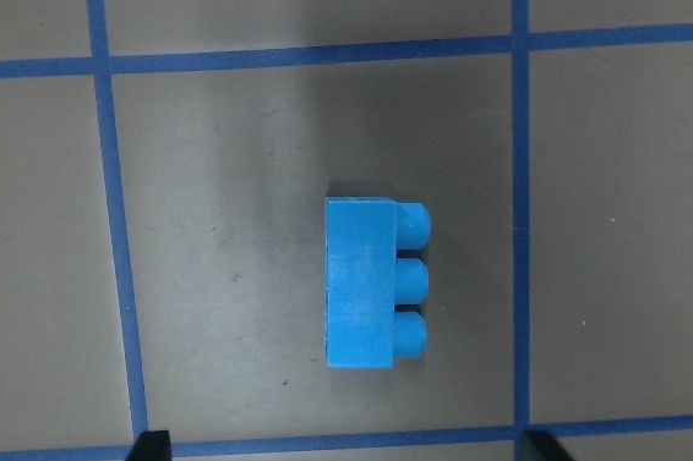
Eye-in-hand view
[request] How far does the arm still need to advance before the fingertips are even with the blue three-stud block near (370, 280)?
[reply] about 15.7 cm
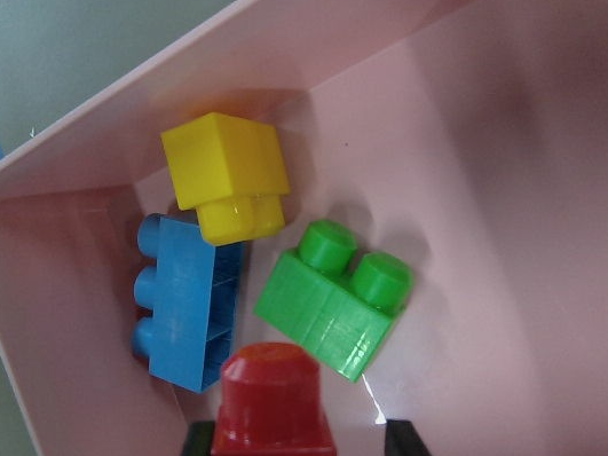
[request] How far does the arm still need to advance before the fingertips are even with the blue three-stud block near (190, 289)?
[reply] about 13.6 cm
